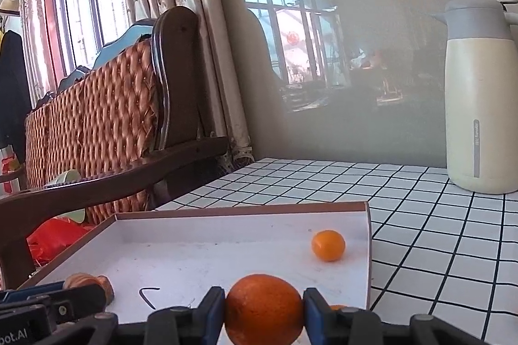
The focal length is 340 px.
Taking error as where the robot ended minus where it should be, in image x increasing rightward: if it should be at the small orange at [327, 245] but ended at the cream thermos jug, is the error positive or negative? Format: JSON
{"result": "positive"}
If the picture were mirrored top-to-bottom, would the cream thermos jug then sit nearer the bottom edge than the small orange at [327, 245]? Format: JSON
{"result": "yes"}
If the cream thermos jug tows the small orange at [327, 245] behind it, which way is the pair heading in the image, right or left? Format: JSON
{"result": "right"}
